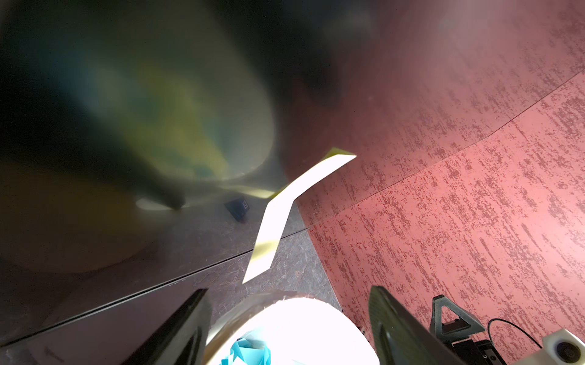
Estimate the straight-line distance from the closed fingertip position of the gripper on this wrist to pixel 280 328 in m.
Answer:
0.157

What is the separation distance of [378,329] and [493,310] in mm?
706

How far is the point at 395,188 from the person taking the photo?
0.650m

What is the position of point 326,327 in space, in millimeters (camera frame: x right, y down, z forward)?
(37, 141, 210)

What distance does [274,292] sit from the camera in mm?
161

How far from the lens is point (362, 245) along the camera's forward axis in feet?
2.337

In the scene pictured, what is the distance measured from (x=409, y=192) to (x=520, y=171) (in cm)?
24.2

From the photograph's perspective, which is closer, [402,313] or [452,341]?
[402,313]

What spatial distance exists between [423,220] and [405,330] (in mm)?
655

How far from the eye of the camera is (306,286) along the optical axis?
0.618 meters

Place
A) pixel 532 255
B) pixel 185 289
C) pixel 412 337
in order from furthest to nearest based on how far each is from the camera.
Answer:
pixel 532 255, pixel 185 289, pixel 412 337

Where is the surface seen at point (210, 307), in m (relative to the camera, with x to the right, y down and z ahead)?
(-0.039, 0.057, 0.099)

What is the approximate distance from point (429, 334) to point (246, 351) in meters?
0.205

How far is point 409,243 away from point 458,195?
0.184 meters

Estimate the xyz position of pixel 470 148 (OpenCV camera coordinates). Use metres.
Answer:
(0.483, -0.081, 0.549)

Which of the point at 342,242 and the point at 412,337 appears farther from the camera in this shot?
the point at 342,242

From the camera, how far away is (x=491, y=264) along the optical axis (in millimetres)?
530

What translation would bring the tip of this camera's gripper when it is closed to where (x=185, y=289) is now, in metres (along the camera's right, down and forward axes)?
(-0.191, 0.134, 0.276)

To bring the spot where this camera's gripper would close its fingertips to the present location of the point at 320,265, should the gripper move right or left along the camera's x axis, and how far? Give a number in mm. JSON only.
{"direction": "right", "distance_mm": 105}

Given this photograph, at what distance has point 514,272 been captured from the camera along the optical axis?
1.659ft

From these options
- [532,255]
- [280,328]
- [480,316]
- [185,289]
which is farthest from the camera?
[480,316]

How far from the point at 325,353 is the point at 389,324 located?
19.3 centimetres

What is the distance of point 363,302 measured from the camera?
71.3cm

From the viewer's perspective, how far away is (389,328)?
3.03 inches

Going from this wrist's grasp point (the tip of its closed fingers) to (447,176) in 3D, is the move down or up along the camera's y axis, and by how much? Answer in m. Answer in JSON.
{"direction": "up", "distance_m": 0.063}

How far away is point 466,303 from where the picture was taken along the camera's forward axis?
559mm
